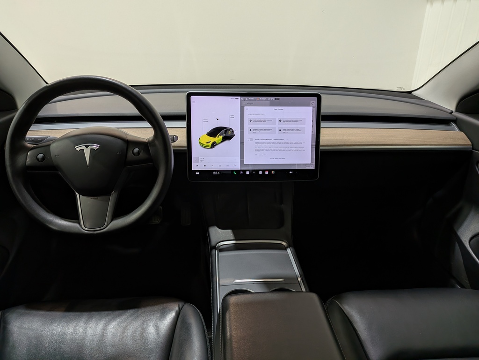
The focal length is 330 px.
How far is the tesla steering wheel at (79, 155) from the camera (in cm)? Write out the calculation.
Edge pixels: (5, 156), (173, 156)
Physical size ≈ 39.6 cm
Size in pixels = 173 - 5 = 168 px
Distance from the camera = focal length · physical size / size in pixels = 330 · 39.6 / 168 = 77.8 cm
